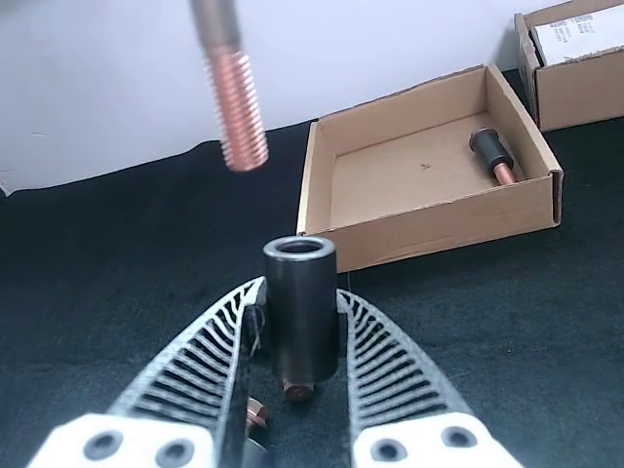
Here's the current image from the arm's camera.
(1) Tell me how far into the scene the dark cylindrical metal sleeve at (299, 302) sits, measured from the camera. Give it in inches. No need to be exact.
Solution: It's about 5in away.
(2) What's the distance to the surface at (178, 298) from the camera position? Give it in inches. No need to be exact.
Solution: Its depth is about 14in.
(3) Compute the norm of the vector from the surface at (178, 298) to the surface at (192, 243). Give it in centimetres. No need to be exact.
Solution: I'd say 7cm.
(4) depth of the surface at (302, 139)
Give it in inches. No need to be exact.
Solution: Somewhere near 19in.
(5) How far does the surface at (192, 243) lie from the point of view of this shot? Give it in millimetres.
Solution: About 404mm from the camera.
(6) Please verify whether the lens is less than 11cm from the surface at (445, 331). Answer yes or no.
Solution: No.
